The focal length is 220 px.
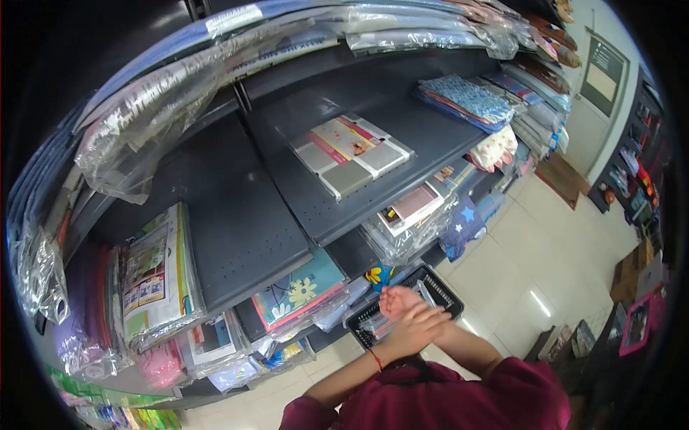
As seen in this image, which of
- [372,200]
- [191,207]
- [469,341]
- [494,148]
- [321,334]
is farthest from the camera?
[321,334]

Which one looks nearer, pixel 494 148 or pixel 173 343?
pixel 173 343

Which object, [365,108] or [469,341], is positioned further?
[365,108]

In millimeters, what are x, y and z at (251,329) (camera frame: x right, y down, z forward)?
(-317, 414, 642)

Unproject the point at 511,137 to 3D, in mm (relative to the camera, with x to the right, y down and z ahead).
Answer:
(911, -399, 868)

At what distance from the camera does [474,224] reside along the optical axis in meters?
1.001

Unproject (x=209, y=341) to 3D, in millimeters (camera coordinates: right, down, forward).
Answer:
(-456, 448, 552)

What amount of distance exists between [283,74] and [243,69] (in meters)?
0.054

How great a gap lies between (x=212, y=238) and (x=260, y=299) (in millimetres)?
246

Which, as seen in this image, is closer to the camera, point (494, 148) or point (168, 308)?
point (168, 308)

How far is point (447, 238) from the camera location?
100.8 cm

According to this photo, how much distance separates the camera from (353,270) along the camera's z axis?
0.719 metres

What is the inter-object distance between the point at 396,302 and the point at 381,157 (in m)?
0.345

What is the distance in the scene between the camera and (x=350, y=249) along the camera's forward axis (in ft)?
2.441

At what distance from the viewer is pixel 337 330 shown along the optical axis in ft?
3.714

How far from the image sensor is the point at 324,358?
108.5 centimetres

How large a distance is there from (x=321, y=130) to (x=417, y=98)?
1.446 ft

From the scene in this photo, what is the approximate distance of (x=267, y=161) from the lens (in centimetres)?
61.0

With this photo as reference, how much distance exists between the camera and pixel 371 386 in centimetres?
31.1

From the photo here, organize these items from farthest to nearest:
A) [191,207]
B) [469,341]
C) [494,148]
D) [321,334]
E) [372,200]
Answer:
[321,334] > [494,148] > [191,207] > [372,200] > [469,341]

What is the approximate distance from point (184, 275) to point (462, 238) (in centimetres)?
110.9

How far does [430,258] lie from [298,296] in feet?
3.515

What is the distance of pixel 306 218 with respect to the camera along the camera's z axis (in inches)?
19.03
